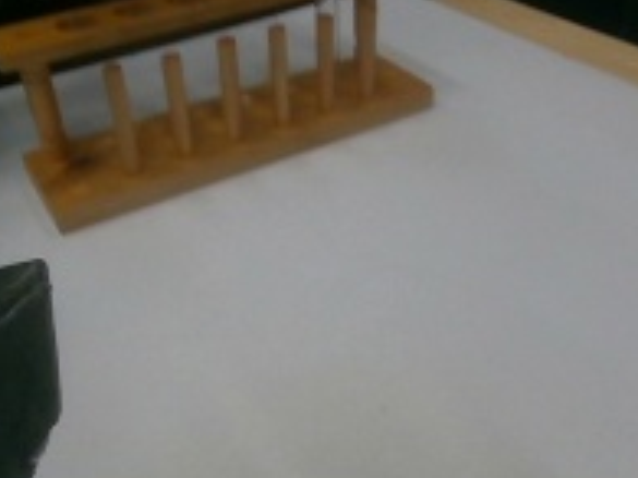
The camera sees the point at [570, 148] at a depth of 16.1 in.
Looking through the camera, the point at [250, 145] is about 15.6 in away.
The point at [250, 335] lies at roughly 11.7 in from the camera.
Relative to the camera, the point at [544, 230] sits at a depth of 13.7 in.
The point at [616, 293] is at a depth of 12.3 in.
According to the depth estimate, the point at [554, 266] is 12.8 in from the camera.
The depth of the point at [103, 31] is 14.0 in.
